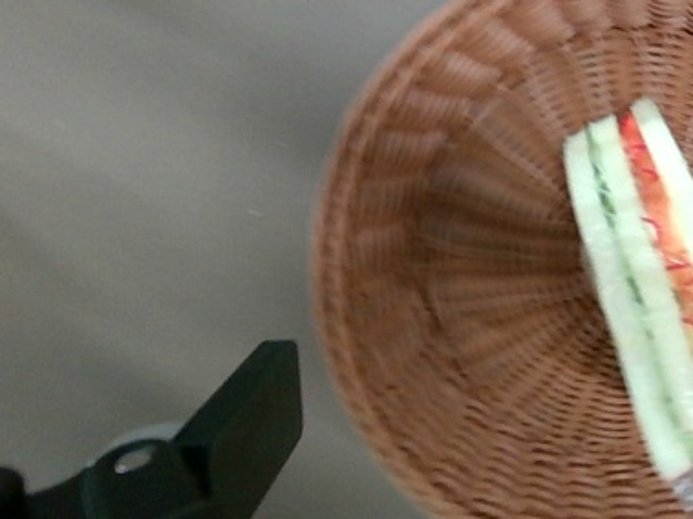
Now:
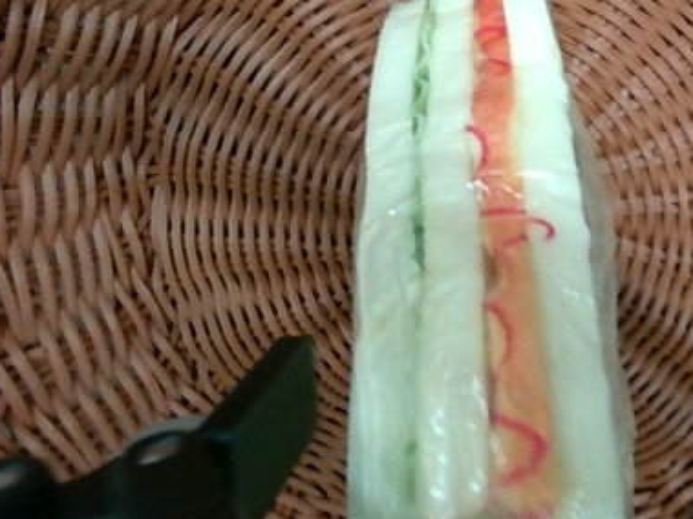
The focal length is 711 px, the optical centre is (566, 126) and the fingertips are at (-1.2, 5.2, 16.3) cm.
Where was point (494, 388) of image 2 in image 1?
out of view
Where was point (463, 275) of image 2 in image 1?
[668, 307]
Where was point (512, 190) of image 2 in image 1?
[681, 253]
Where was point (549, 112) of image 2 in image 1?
[690, 202]
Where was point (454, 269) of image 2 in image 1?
[662, 305]
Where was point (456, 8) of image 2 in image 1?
[608, 137]
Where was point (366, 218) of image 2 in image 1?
[600, 280]
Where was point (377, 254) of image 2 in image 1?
[615, 301]
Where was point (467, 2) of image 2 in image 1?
[614, 131]
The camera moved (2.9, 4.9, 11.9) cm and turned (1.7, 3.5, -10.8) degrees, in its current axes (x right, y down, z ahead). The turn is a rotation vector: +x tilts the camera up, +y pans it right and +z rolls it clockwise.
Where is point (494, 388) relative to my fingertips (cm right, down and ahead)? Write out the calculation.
In image 1: out of view, so can't triangulate
Depth ≈ 13.0 cm
Right of the camera = (x - centre x) * depth / focal length = (494 - 566) * 13.0 / 711 = -1.3 cm
Down from the camera = (y - centre y) * depth / focal length = (388 - 126) * 13.0 / 711 = 4.8 cm
Offset = (right, down, depth) - fingertips = (-1.3, 4.8, 13.0) - (-1.2, 5.2, 16.3) = (-0.1, -0.4, -3.3) cm
Would the fingertips close on that exact spot? maybe
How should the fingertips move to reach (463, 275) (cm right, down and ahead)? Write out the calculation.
In image 1: (668, 307)
Lens distortion: small
Corrected for the turn = (668, 307) rotated by (-1.7, -3.5, 10.8) degrees = (587, 340)
Shift in x = 587 - 463 = 124 px
Pixels from centre = 587 - 566 = 21 px
Depth = (focal length * move right - pixels from centre * move ahead) / shift = (711 * 2.9 - 21 * 11.9) / 124 = (2061.9 - 249.9) / 124 = 1812 / 124 = 14.6 cm
Right of the camera = (x - centre x) * depth / focal length = (463 - 566) * 14.6 / 711 = -2.1 cm
Down from the camera = (y - centre y) * depth / focal length = (275 - 126) * 14.6 / 711 = 3.1 cm
Offset = (right, down, depth) - fingertips = (-2.1, 3.1, 14.6) - (-1.2, 5.2, 16.3) = (-0.9, -2.1, -1.7) cm
Would the fingertips close on that exact spot? no
